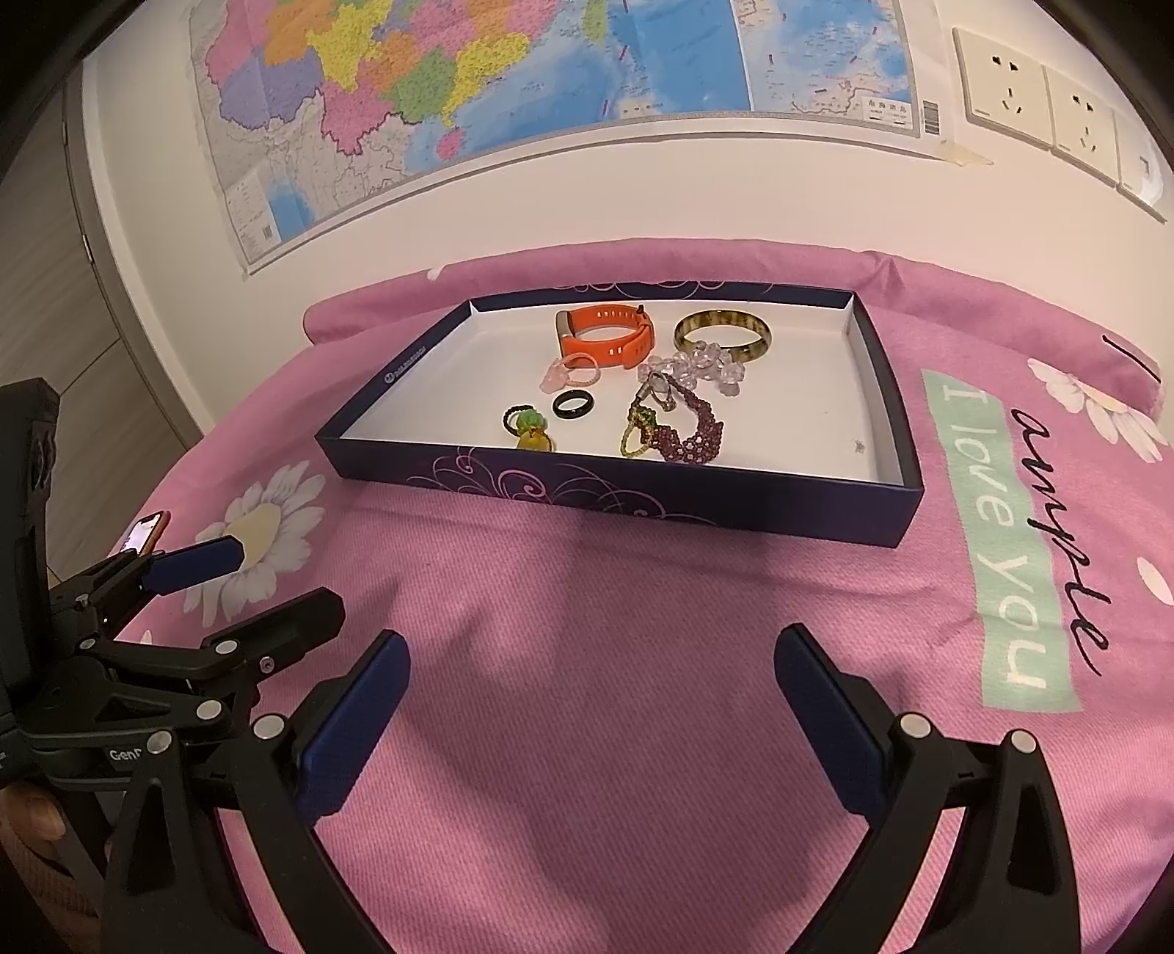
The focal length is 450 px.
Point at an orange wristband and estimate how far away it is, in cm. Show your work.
Pixel: (629, 349)
Endpoints: (558, 336), (654, 336)
Apparent span = 654 - 558 = 96 px
Real span ≈ 5.7 cm
Depth = focal length * real span / apparent span = 450 * 5.7 / 96 = 26.7 cm
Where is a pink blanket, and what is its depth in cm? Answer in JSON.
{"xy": [593, 770], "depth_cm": 11.5}
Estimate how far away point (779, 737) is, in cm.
11.0
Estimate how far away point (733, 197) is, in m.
0.28
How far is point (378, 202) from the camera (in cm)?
38.3
